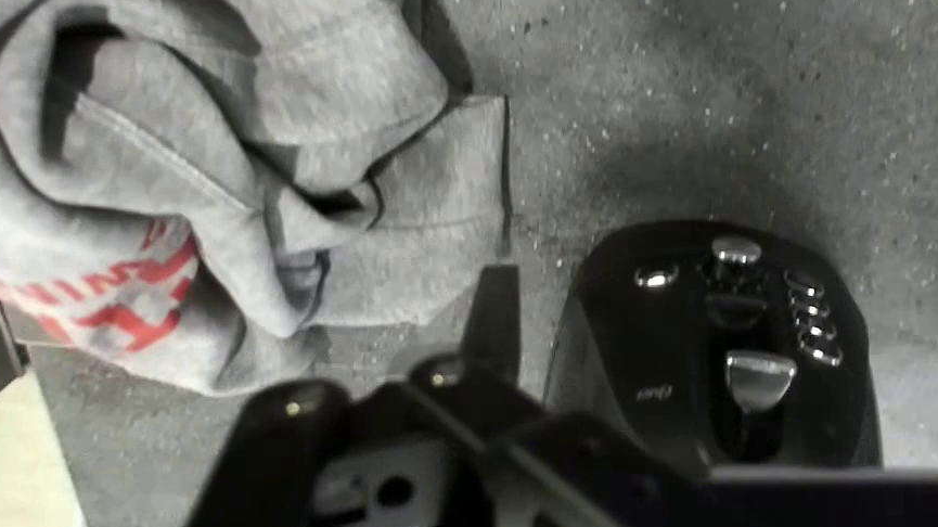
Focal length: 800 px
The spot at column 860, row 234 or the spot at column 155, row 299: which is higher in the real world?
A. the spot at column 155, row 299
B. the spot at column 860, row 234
A. the spot at column 155, row 299
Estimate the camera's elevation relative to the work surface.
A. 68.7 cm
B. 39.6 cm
B. 39.6 cm
